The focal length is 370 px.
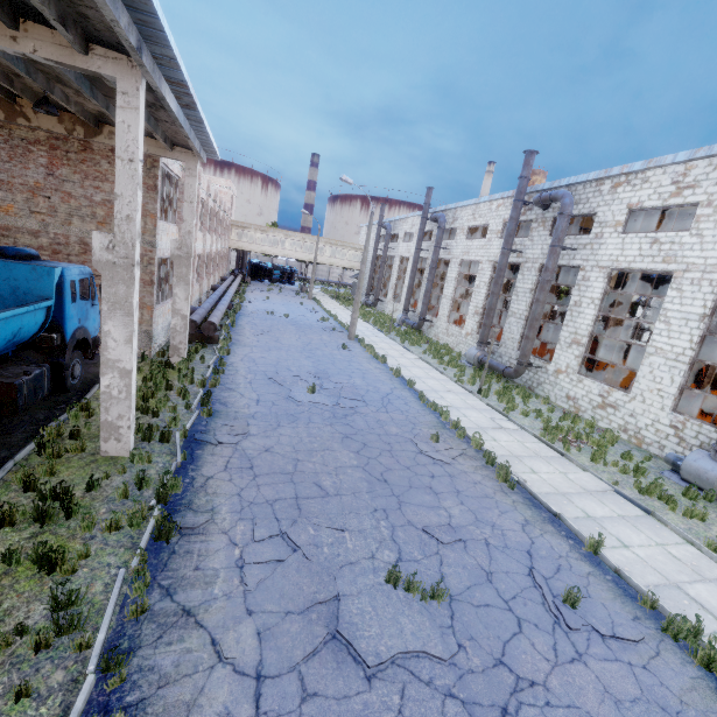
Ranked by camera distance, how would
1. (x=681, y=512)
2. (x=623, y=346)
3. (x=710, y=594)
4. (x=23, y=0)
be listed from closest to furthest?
(x=23, y=0), (x=710, y=594), (x=681, y=512), (x=623, y=346)

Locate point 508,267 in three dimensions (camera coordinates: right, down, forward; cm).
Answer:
(2082, -1264, 5183)

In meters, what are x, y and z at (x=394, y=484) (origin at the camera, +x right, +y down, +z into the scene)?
(0.90, 3.14, 9.36)

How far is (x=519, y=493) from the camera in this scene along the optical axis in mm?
9970

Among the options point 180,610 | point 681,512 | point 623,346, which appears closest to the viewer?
point 180,610

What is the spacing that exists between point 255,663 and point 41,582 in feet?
11.0

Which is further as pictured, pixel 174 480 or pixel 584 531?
pixel 584 531

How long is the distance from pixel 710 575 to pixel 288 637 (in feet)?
29.6

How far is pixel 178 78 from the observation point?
23.8ft

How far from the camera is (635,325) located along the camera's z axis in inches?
2303

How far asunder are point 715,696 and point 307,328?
24978 mm

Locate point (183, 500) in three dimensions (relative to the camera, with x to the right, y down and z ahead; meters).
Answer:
(-3.47, 2.82, 7.38)

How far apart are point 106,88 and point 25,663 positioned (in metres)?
11.2

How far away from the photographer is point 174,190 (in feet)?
57.4

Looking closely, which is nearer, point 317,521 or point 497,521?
point 317,521

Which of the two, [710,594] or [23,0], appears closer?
[23,0]

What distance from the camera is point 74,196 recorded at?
13204mm

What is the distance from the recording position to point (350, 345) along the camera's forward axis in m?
24.0

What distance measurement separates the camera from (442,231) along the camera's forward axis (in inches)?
1219

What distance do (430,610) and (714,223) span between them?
1633cm

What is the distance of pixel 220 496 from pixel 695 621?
878cm

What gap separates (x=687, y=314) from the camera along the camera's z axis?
45.8 ft

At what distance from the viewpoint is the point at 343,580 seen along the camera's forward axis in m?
6.23
